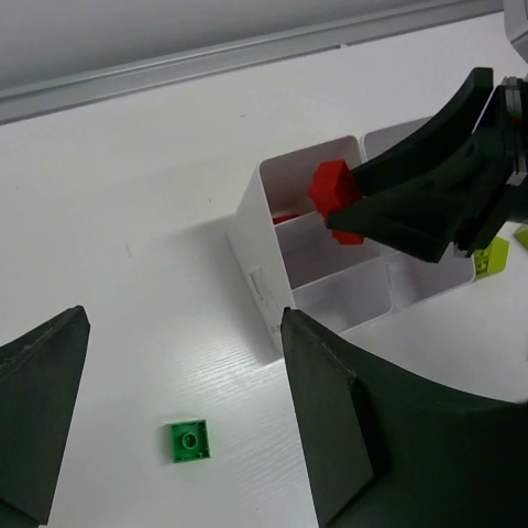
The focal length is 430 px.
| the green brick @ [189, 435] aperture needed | 31 mm |
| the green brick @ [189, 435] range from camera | 377 mm |
